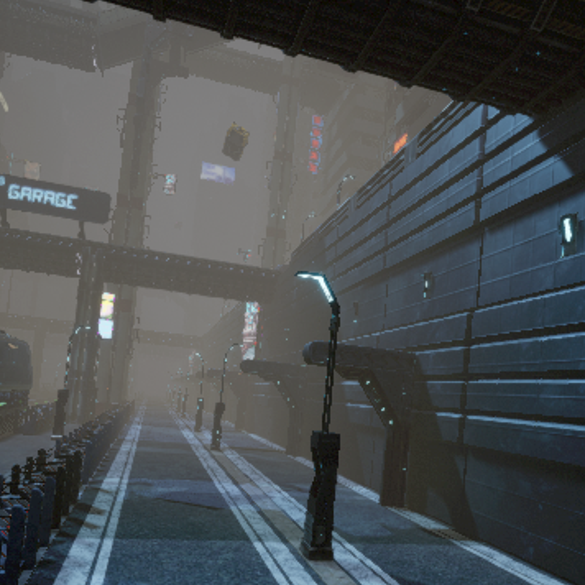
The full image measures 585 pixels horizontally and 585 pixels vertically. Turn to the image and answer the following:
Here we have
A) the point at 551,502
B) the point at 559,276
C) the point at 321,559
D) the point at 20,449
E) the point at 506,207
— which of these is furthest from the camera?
the point at 20,449

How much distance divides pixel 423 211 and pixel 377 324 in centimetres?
489

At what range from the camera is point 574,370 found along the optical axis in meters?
10.4

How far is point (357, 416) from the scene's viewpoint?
67.8 feet

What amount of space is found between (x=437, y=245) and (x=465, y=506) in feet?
26.1

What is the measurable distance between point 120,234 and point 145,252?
11.0 metres

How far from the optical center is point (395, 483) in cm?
1602

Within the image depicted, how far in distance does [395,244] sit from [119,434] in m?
19.7

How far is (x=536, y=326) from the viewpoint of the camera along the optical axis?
11690 mm

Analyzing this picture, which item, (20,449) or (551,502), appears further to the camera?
(20,449)

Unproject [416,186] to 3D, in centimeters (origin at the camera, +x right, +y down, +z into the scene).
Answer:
(431, -350, 1893)

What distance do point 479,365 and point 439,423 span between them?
7.69 ft

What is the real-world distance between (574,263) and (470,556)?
22.1 ft

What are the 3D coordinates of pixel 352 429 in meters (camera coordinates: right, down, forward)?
(2.53, 5.87, 21.47)

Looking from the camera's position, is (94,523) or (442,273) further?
(442,273)

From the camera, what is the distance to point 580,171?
11377 mm

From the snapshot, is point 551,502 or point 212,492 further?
point 212,492

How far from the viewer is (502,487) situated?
1200cm

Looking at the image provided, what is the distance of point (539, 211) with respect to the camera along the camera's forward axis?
12.7 m

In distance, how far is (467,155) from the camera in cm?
1597

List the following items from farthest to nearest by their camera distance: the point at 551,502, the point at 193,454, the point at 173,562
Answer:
1. the point at 193,454
2. the point at 551,502
3. the point at 173,562

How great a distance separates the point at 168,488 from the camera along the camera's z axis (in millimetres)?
15447

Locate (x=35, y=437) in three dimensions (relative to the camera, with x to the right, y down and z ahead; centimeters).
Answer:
(-1261, 725, 2510)
